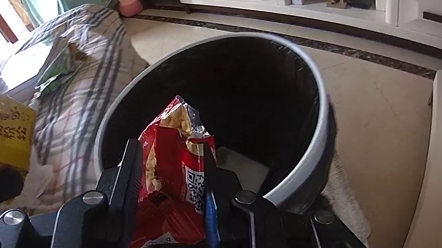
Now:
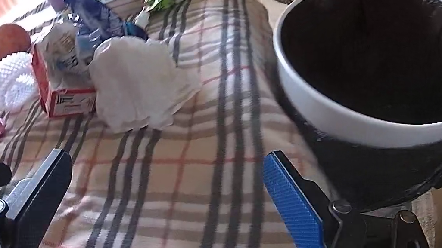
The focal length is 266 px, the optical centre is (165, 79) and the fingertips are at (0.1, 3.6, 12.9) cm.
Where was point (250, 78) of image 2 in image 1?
[82, 167]
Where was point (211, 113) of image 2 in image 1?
[61, 195]
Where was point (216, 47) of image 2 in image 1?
[71, 136]
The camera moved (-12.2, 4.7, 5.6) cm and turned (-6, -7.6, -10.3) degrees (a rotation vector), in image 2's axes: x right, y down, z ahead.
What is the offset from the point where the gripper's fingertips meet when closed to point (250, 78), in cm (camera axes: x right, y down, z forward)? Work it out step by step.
In image 1: (82, 167)
Lens distortion: too large to triangulate
Depth ≈ 19.5 cm
Right of the camera ≈ 6.5 cm
Down from the camera ≈ 0.0 cm
From the fingertips = (right, down, depth) - fingertips = (6.5, 0.0, 19.5) - (0.1, 3.6, 12.9) = (6.4, -3.6, 6.6) cm
Between the fingers? no
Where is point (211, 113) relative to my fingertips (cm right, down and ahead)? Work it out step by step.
In image 1: (61, 195)
Lens distortion: too large to triangulate
Depth ≈ 19.6 cm
Right of the camera = (x - centre x) × depth / focal length = (211 - 165) × 19.6 / 266 = 3.4 cm
Down from the camera = (y - centre y) × depth / focal length = (113 - 79) × 19.6 / 266 = 2.5 cm
From the fingertips = (right, down, depth) - fingertips = (3.4, 2.5, 19.6) - (0.1, 3.6, 12.9) = (3.3, -1.1, 6.7) cm
Between the fingers? no
